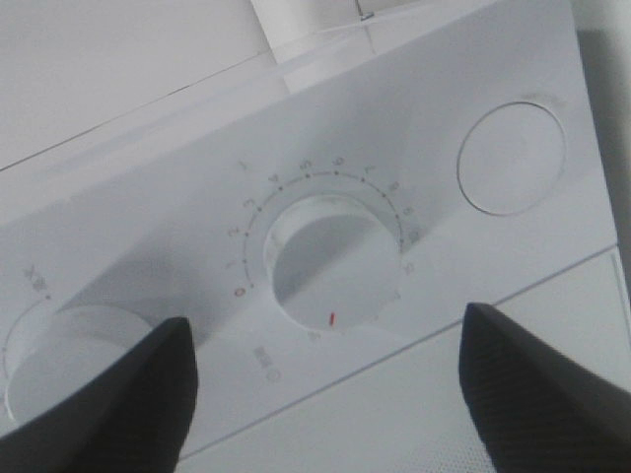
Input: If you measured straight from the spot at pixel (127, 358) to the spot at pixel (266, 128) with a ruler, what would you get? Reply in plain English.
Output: From the spot at pixel (127, 358) to the spot at pixel (266, 128) it is 6.8cm.
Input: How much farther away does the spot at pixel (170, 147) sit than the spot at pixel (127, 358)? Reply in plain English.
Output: Measured from the camera, the spot at pixel (170, 147) sits behind the spot at pixel (127, 358) by 3.9cm.
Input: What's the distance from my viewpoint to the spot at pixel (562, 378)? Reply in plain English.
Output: From the look of it, the spot at pixel (562, 378) is 8.8cm from the camera.
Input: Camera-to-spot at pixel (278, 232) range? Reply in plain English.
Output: The spot at pixel (278, 232) is at a depth of 13.2cm.
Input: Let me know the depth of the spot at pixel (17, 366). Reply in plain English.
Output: The spot at pixel (17, 366) lies at roughly 12.5cm from the camera.
